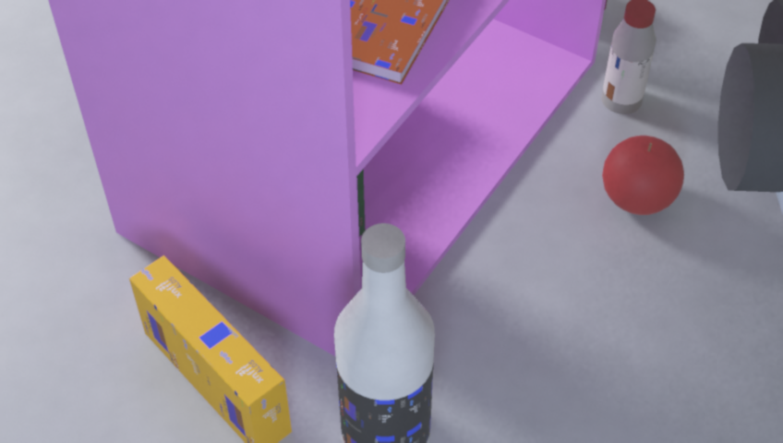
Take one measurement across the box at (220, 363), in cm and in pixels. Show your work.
True size: about 19.2 cm
Edge pixels: (138, 273), (286, 435)
Size in pixels = sqrt((286 - 138)^2 + (435 - 273)^2) = 219 px
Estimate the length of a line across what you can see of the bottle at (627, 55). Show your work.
True size: about 4.2 cm
Edge pixels: (610, 52), (651, 60)
Size in pixels = sqrt((651 - 610)^2 + (60 - 52)^2) = 42 px
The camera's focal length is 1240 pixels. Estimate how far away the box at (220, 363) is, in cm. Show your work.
Depth = focal length * true size / size in pixels = 1240 * 19.2 / 219 = 108.7 cm
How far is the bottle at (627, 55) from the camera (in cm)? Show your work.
Depth = focal length * true size / size in pixels = 1240 * 4.2 / 42 = 124.0 cm
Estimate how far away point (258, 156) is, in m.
0.969
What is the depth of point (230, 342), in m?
1.042
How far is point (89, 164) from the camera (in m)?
1.283
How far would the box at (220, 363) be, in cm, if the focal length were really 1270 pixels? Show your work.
Depth = focal length * true size / size in pixels = 1270 * 19.2 / 219 = 111.3 cm
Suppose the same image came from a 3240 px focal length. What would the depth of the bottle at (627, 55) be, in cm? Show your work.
Depth = focal length * true size / size in pixels = 3240 * 4.2 / 42 = 324.0 cm
